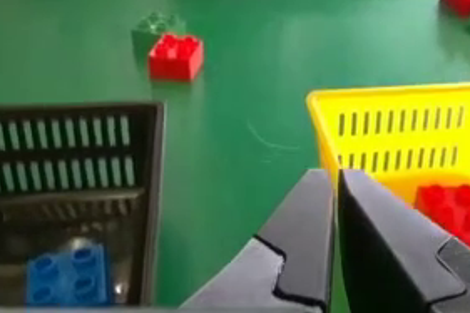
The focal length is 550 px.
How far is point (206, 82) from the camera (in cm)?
40.2
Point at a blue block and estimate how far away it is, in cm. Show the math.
Position in the image: (69, 283)
Edges: (27, 276), (107, 276)
Apparent size = 107 − 27 = 80 px
Physical size ≈ 3.3 cm
Distance = focal length × physical size ÷ apparent size = 550 × 3.3 ÷ 80 = 22.7 cm
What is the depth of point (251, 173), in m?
0.321
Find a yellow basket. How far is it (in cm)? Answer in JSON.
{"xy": [444, 134], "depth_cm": 31.1}
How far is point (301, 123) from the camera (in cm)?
36.5
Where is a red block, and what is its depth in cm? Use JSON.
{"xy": [176, 56], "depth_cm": 39.6}
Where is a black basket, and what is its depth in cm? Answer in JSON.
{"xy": [20, 181], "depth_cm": 28.5}
